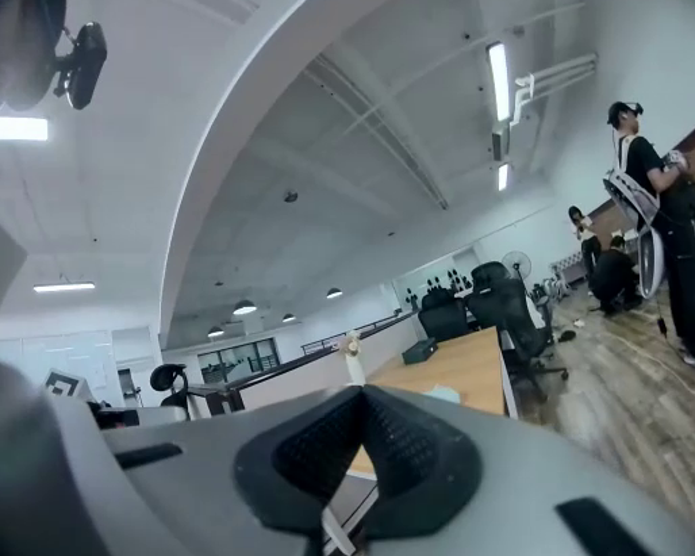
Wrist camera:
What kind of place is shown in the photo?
It is a large indoor office or workshop with white walls, desks, black office chairs and a wood-look floor.

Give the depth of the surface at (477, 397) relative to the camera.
Depth: 0.48 m.

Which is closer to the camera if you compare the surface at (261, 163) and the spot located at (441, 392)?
The spot located at (441, 392), it seems.

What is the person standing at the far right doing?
Wearing a headset and backpack-like gear, with hands raised in front

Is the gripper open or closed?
Closed or nearly closed at the tips

